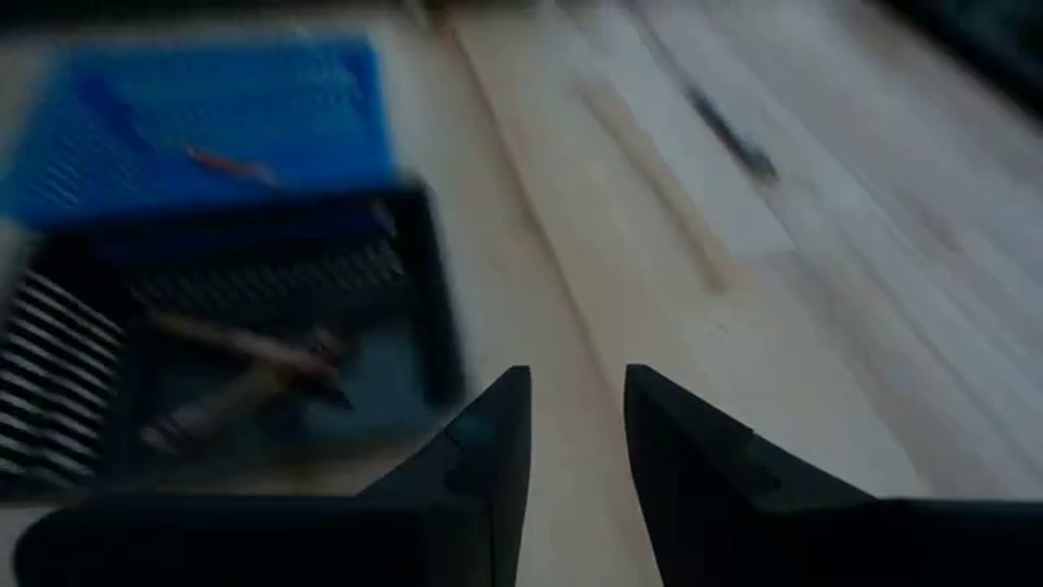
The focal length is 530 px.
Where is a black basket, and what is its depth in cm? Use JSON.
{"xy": [295, 263], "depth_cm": 24.0}
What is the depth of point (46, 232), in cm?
19.8
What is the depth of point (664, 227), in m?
0.29
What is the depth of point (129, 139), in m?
0.28
